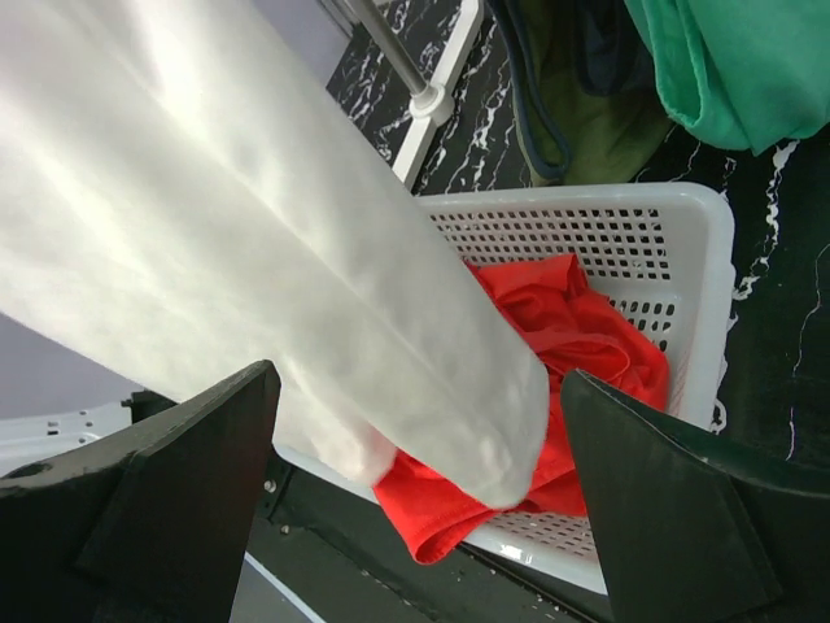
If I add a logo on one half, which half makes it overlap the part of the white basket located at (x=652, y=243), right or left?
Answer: Right
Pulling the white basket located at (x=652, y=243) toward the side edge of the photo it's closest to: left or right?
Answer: Right
